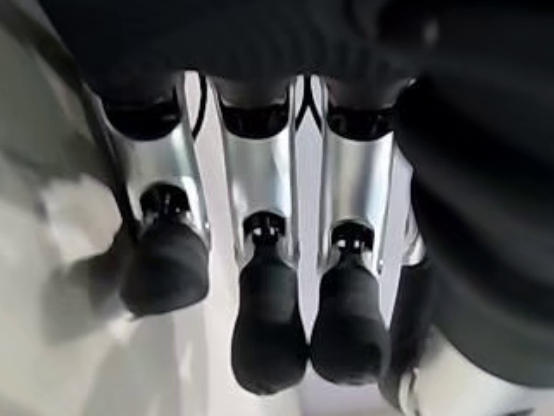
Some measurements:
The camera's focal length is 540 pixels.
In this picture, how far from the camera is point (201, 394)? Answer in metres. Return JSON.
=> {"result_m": 0.142}
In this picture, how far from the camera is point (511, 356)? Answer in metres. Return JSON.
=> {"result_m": 0.073}
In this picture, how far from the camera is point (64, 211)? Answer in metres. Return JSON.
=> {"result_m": 0.097}
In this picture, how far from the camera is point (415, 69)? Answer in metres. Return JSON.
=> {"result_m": 0.066}
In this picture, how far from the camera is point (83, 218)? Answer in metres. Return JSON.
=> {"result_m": 0.103}
